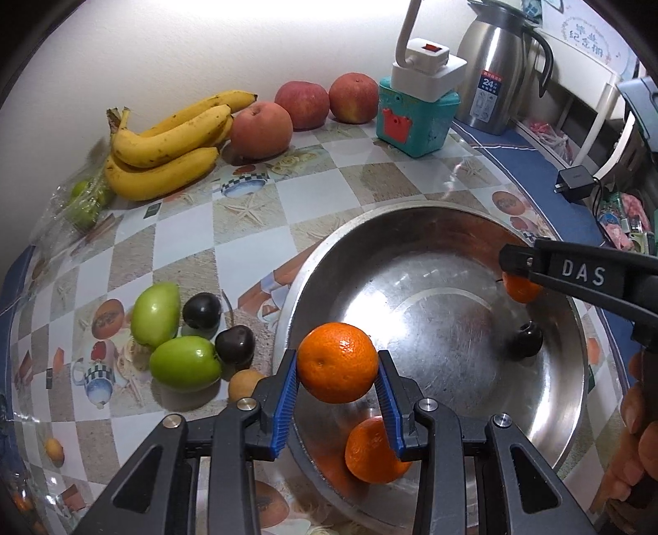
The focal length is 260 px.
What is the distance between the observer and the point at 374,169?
25.9 centimetres

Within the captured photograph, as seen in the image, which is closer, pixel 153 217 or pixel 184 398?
pixel 184 398

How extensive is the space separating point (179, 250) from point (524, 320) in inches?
12.17

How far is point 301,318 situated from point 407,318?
7.7 cm

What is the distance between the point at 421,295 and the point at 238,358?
0.447ft

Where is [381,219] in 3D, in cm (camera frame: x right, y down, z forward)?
(3.7, -3.5, 17.9)

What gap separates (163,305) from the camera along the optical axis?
0.487ft

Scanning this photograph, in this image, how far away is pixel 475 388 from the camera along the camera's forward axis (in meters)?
0.142

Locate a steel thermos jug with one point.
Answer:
(493, 76)

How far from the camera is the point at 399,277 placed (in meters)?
0.188

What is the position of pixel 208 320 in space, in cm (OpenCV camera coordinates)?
(-8.2, 3.5, 15.7)

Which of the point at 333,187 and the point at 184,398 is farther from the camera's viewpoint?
the point at 333,187

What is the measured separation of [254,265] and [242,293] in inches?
0.99

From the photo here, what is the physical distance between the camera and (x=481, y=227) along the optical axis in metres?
0.184

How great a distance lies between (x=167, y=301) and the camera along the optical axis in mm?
152

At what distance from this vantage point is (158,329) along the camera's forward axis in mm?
140

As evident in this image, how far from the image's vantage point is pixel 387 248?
18.9 centimetres

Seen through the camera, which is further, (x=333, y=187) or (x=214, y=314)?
(x=333, y=187)
